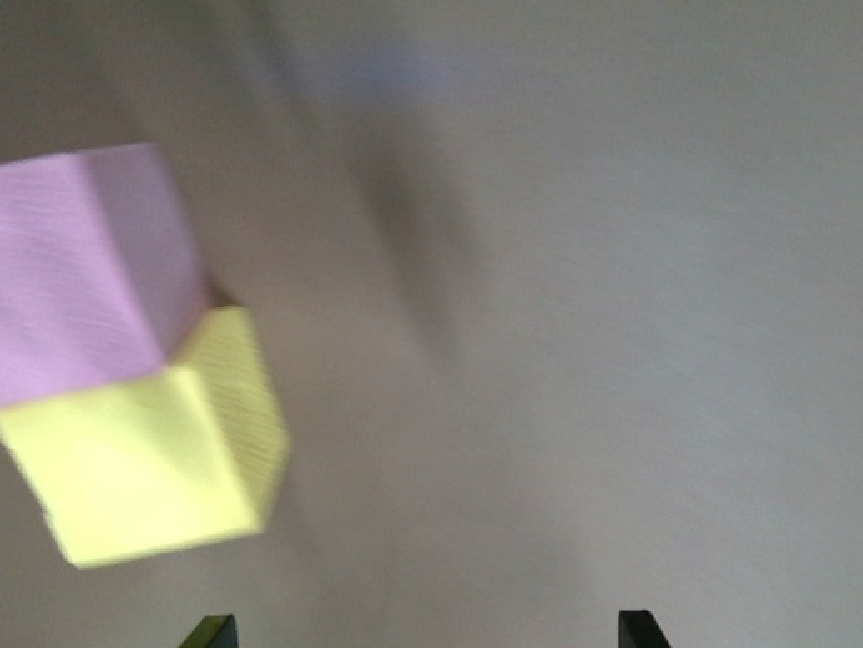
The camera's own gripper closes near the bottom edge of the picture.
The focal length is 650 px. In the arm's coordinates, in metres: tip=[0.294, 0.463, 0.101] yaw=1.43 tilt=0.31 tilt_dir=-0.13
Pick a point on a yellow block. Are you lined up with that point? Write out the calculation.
Yellow block: at (166, 461)
Where the gripper would land: (441, 427)
Error right in the image ≈ -0.084 m
Error up in the image ≈ 0.019 m (measured parallel to the ground, though from here the point appears below the landing spot)
Image right, in the arm's axes = (cos(yaw), sin(yaw)) = (cos(1.43), sin(1.43)) = (0.140, 0.990)
Image up, in the arm's axes = (-sin(yaw), cos(yaw)) = (-0.990, 0.140)
Move = error right × image right + error up × image up = -0.084 × (0.140, 0.990) + 0.019 × (-0.990, 0.140) = (-0.031, -0.081) m
New position = tip + move = (0.294, 0.463) + (-0.031, -0.081) = (0.263, 0.382) m
Distance to move = √((-0.031)² + (-0.081)²) = 0.087 m
Lined up (within 0.02 m)? 0.087 ≥ 0.02, so no
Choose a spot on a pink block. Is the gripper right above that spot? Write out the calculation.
Pink block: at (70, 274)
Where the gripper would land: (441, 427)
Error right in the image ≈ -0.090 m
Error up in the image ≈ 0.081 m
Image right, in the arm's axes = (cos(yaw), sin(yaw)) = (cos(1.43), sin(1.43)) = (0.140, 0.990)
Image up, in the arm's axes = (-sin(yaw), cos(yaw)) = (-0.990, 0.140)
Move = error right × image right + error up × image up = -0.090 × (0.140, 0.990) + 0.081 × (-0.990, 0.140) = (-0.093, -0.078) m
New position = tip + move = (0.294, 0.463) + (-0.093, -0.078) = (0.201, 0.385) m
Distance to move = √((-0.093)² + (-0.078)²) = 0.121 m
Lined up (within 0.02 m)? 0.121 ≥ 0.02, so no
